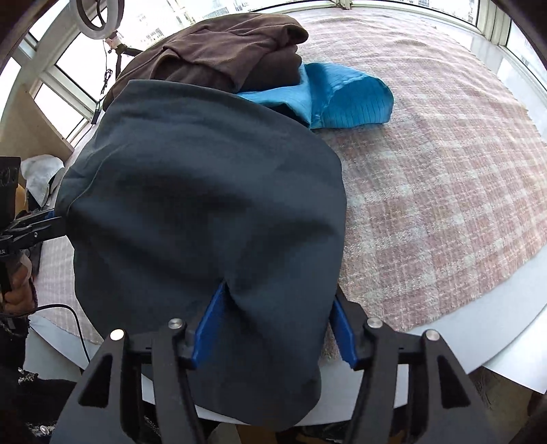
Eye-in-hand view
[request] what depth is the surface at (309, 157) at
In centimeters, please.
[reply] Approximately 12.3cm.
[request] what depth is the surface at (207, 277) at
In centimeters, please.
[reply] Approximately 11.5cm.
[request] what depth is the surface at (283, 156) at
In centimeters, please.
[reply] Approximately 11.8cm.
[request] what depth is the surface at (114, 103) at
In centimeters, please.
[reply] Approximately 10.7cm.
